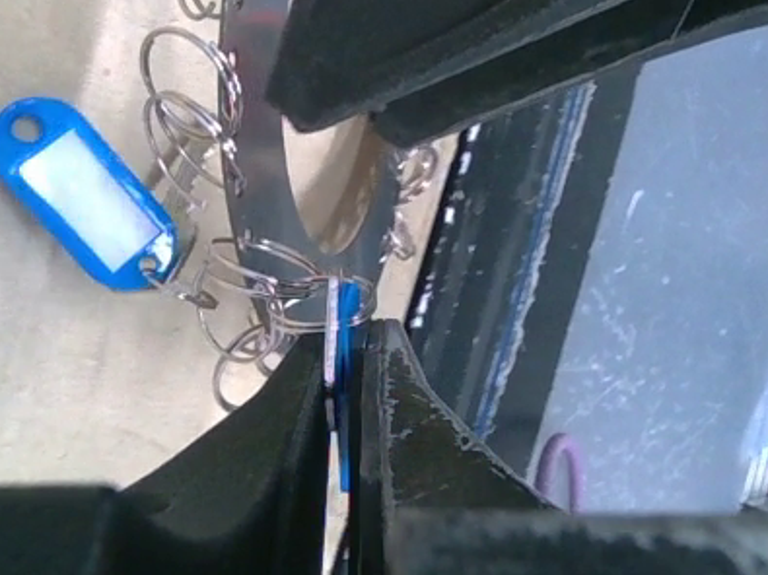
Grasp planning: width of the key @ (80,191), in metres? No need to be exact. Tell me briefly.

The true width of the key @ (80,191) is 0.02 metres.

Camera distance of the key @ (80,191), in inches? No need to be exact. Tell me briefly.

The key @ (80,191) is at a depth of 7 inches.

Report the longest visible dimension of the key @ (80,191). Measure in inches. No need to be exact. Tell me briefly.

The maximum extent of the key @ (80,191) is roughly 2 inches.

